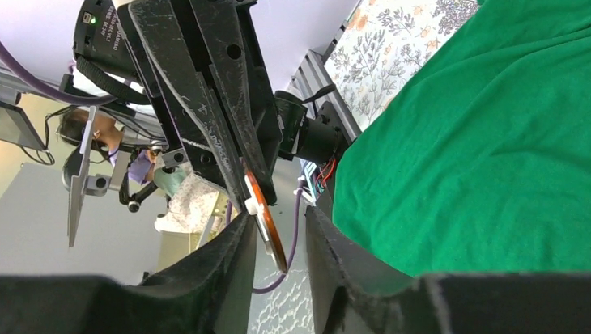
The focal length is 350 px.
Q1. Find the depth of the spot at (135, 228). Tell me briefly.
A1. Looks like 238.4 cm.

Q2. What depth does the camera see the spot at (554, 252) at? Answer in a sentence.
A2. It's about 25.2 cm away.

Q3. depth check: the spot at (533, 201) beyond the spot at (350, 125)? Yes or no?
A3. No.

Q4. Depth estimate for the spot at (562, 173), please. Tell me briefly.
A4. 25.9 cm from the camera.

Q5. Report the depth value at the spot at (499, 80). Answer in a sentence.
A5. It's about 31.8 cm away.

